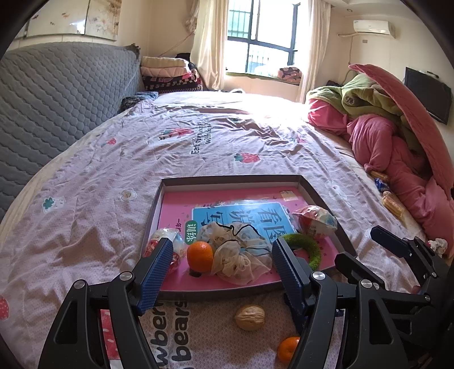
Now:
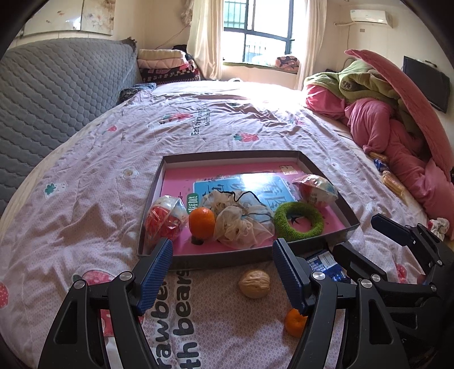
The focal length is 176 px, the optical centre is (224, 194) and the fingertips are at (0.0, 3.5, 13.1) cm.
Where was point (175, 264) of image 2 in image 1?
[174, 297]
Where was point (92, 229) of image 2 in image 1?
[90, 252]
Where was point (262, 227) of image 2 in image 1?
[260, 262]
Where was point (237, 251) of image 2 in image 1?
[234, 289]
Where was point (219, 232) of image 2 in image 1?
[217, 267]
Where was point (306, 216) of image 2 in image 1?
[304, 248]
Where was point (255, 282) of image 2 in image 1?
[250, 317]
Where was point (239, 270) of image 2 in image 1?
[235, 303]
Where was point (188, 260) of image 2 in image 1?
[186, 293]
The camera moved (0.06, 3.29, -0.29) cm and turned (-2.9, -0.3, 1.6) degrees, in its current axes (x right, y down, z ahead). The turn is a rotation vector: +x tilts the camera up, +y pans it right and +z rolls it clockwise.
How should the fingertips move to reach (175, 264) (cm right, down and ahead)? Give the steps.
Match in image 1: (174, 297)
Lens distortion: too large to triangulate
Depth by eye: about 18.1 cm
Right of the camera: about -5.5 cm
Down from the camera: about 7.8 cm
From the fingertips = (right, down, depth) - fingertips = (-5.5, 7.8, 18.1) - (0.0, 3.5, 13.1) = (-5.5, 4.3, 5.0) cm
Between the fingers? no
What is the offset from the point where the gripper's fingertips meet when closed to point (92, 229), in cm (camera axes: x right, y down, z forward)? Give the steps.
Match in image 1: (90, 252)
Lens distortion: too large to triangulate
Depth by eye: about 22.4 cm
Right of the camera: about -21.7 cm
Down from the camera: about 5.6 cm
From the fingertips = (right, down, depth) - fingertips = (-21.7, 5.6, 22.4) - (0.0, 3.5, 13.1) = (-21.7, 2.1, 9.3) cm
Between the fingers? no
